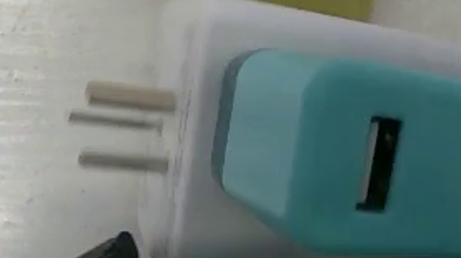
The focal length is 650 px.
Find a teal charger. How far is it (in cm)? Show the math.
Position in the image: (366, 158)
Edges: (365, 256), (398, 67)
Apparent size = √((398 - 365)² + (256 - 67)²) = 192 px
Actual size ≈ 2.6 cm
Depth = focal length × actual size / apparent size = 650 × 2.6 / 192 = 8.8 cm
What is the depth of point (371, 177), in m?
0.088
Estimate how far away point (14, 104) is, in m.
0.169
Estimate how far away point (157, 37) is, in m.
0.175
